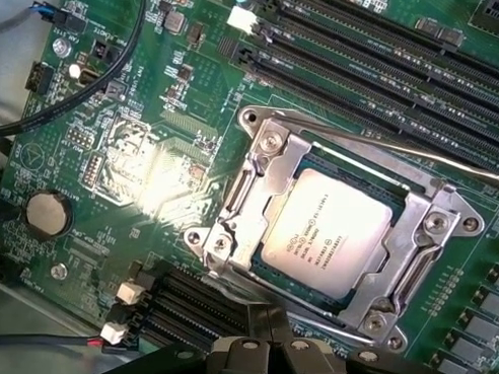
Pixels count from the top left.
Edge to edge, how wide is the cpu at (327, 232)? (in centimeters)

roughly 3.8 centimeters

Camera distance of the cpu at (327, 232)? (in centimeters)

roughly 15.4 centimeters

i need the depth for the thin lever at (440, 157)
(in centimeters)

roughly 14.5 centimeters

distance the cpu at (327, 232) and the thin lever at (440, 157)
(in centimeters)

roughly 4.9 centimeters

